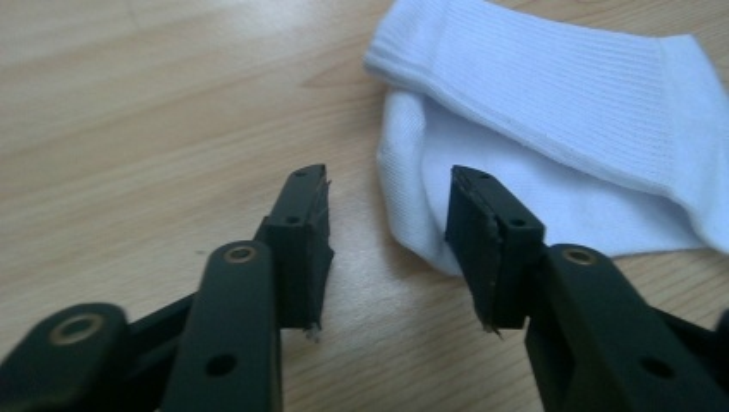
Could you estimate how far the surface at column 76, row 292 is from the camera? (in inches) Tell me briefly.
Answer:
Somewhere near 3.9 inches.
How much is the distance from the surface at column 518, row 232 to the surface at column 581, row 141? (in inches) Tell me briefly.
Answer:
Around 2.7 inches.
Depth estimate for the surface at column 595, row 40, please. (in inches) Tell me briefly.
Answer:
The surface at column 595, row 40 sits about 5.5 inches away.
